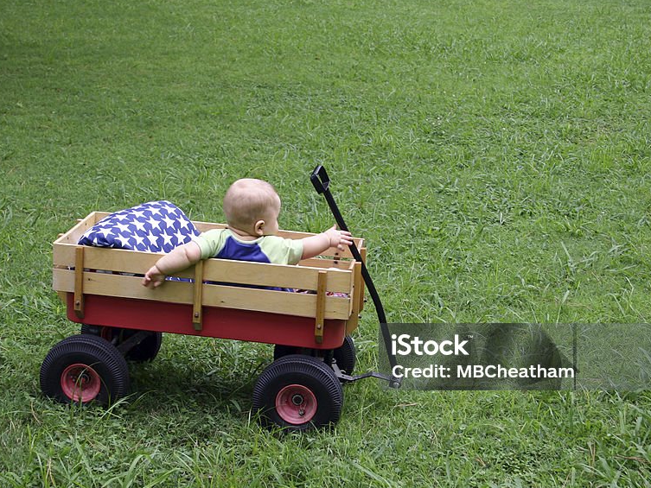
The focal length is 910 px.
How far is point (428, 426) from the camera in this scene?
4120mm

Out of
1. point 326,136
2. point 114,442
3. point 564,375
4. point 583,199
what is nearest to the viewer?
point 114,442

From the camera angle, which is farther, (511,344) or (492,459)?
(511,344)

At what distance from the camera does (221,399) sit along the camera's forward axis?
4.36 m

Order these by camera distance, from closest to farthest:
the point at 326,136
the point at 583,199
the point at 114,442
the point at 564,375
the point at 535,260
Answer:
1. the point at 114,442
2. the point at 564,375
3. the point at 535,260
4. the point at 583,199
5. the point at 326,136

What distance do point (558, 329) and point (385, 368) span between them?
1.04 metres

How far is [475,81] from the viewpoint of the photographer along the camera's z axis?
10.9 m

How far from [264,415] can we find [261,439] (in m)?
0.13

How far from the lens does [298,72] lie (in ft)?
37.7

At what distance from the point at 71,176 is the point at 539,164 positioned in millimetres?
4055

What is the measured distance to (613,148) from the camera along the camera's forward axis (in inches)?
328

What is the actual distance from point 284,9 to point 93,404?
39.6ft

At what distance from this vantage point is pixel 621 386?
14.4ft

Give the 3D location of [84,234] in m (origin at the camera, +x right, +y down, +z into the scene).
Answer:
(-1.10, -0.04, 4.10)

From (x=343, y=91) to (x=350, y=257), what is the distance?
249 inches

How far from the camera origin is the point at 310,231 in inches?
253

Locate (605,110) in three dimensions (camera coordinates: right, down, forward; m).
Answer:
(2.90, -1.38, 9.55)

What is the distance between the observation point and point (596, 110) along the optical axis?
31.3ft

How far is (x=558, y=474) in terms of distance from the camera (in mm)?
3745

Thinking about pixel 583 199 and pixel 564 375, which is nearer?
pixel 564 375

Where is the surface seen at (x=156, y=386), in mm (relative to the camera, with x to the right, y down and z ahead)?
(-832, 704, 4446)

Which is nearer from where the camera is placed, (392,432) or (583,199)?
(392,432)

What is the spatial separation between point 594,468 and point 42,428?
2.34 metres
